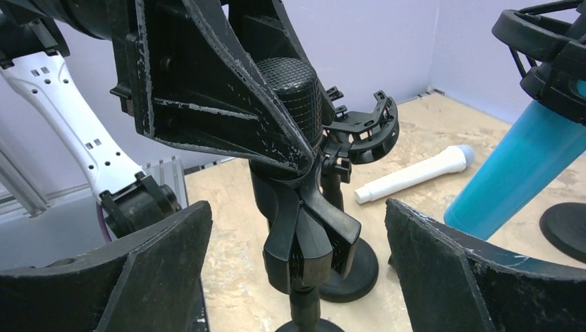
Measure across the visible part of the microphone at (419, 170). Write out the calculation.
True size ≈ 23.3 cm
Edge pixels: (355, 192), (473, 152)
Apparent size = √((473 − 355)² + (192 − 152)²) = 125 px
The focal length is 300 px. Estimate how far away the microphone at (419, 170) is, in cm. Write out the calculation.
Depth = focal length × true size ÷ apparent size = 300 × 23.3 ÷ 125 = 55.9 cm
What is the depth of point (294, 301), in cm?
20.1
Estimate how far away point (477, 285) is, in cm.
7.1
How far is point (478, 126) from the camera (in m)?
0.673
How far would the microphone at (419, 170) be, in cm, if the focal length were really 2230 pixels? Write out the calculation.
Depth = focal length × true size ÷ apparent size = 2230 × 23.3 ÷ 125 = 415.7 cm
